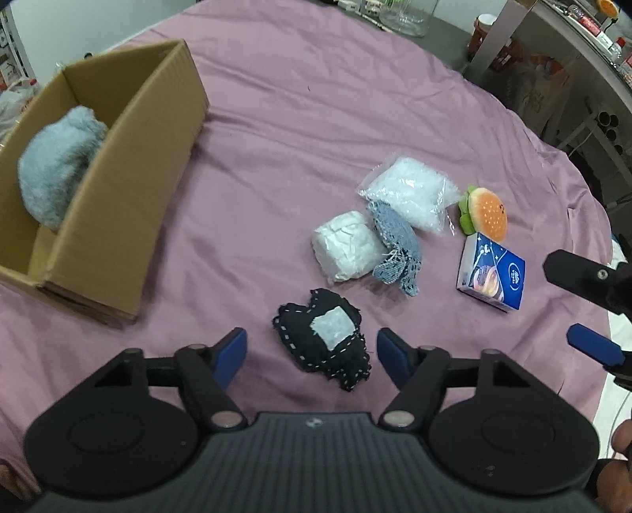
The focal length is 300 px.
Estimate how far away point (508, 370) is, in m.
0.075
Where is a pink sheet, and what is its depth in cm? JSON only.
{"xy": [296, 130], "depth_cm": 25.5}
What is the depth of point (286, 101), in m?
0.272
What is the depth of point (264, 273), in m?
0.197
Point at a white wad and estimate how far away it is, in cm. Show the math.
Pixel: (348, 247)
Opposite edges: (330, 219), (364, 275)
Size in pixels = √((364 − 330)² + (275 − 219)²) = 66 px
Real size ≈ 4.3 cm
Distance = focal length × real size / size in pixels = 300 × 4.3 / 66 = 19.5 cm
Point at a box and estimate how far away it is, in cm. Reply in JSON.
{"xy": [119, 197], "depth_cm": 13.2}
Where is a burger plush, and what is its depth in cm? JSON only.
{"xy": [488, 213], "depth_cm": 22.7}
